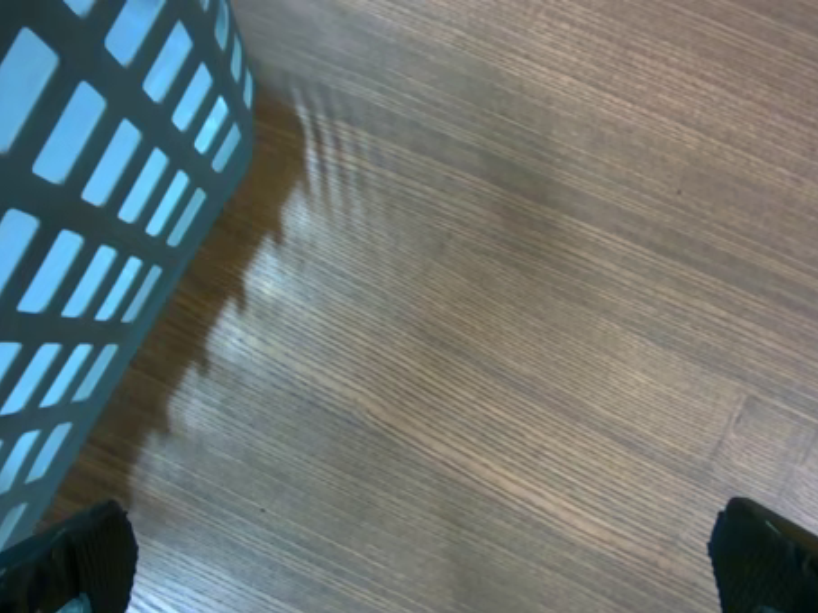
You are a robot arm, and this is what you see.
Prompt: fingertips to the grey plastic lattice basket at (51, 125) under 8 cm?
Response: no

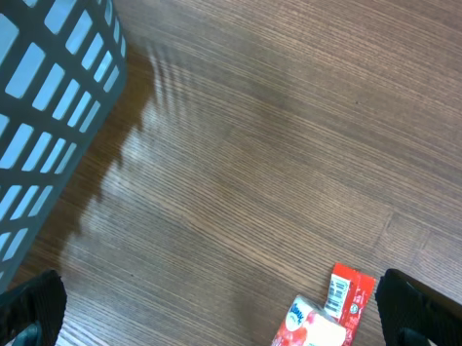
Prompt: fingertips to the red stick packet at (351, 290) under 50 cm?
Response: yes

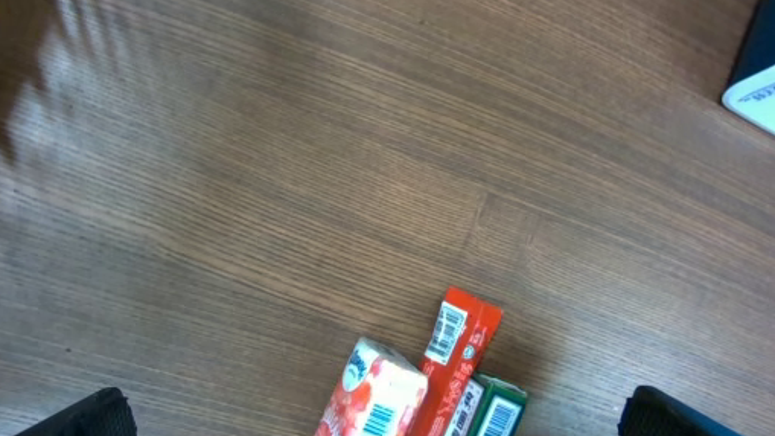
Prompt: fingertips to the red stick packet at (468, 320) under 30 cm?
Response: yes

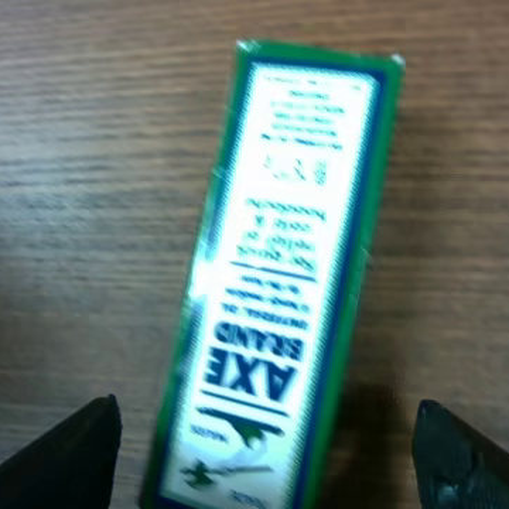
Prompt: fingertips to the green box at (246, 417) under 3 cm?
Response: yes

